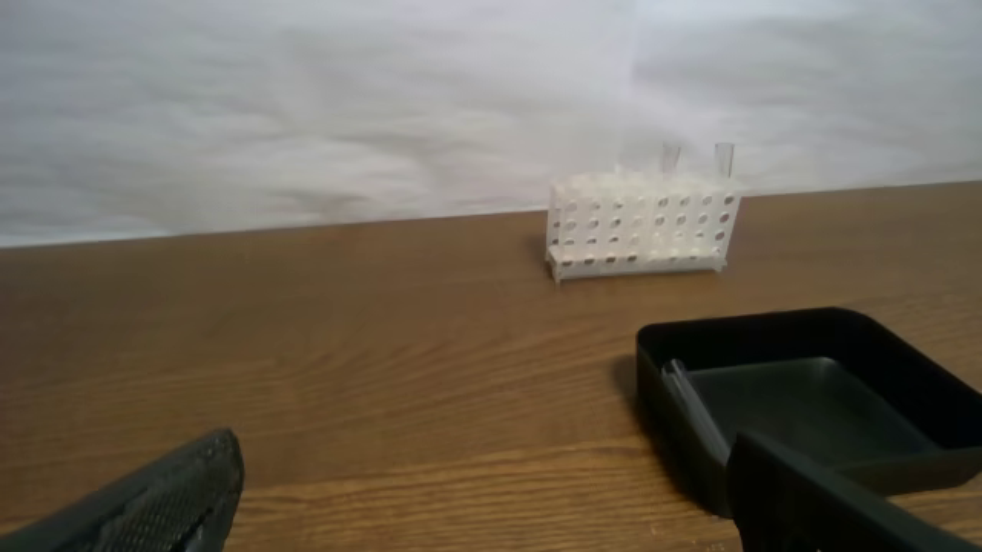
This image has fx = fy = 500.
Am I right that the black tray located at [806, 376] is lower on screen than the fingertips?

no

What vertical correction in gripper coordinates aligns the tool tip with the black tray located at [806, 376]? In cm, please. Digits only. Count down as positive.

15.6

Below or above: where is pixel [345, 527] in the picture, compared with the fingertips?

below

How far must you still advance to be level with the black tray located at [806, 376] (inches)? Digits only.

9.2

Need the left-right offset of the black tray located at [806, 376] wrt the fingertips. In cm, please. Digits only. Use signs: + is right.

23.7

